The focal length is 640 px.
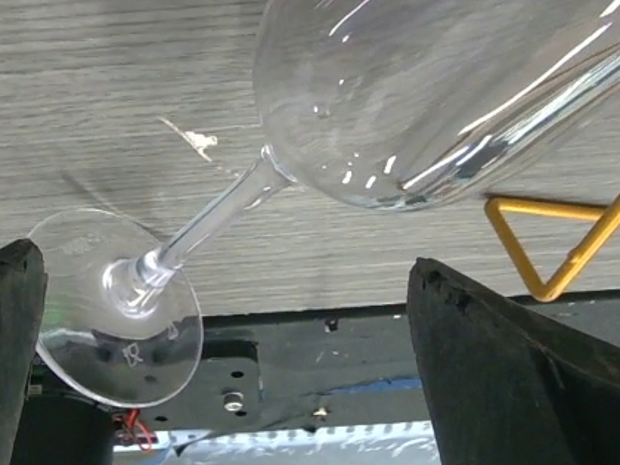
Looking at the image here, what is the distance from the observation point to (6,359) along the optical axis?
4.66 inches

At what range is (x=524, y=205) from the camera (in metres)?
0.237

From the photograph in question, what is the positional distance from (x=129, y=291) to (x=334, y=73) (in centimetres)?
13.2

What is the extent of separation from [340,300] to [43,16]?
0.545 ft

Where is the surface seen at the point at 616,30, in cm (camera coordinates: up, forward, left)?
(5.3, 17.2, -8.0)

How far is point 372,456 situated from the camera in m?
0.398

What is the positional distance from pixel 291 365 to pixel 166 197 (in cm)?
12.7

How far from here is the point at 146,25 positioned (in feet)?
0.543

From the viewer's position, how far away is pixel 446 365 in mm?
126

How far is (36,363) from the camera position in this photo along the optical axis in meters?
0.277

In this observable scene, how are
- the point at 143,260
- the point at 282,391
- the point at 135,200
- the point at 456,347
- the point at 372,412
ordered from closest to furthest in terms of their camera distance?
the point at 456,347 < the point at 135,200 < the point at 143,260 < the point at 282,391 < the point at 372,412

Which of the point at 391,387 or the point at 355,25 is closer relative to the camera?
the point at 355,25

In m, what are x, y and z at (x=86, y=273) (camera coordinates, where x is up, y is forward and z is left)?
(-0.016, 0.243, 0.087)

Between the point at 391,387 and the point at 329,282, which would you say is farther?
the point at 391,387

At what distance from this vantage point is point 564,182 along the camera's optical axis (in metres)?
0.235

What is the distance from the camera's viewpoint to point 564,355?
0.298ft

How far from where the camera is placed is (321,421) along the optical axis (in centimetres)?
34.8

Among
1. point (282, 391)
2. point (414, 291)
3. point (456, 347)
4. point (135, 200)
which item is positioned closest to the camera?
point (456, 347)

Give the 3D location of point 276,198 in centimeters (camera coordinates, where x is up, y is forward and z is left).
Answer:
(1.2, 22.3, 1.2)

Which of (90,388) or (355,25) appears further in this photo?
(90,388)

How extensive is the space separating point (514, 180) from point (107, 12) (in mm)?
148

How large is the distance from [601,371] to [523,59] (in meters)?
0.112

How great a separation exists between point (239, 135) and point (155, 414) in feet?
0.596
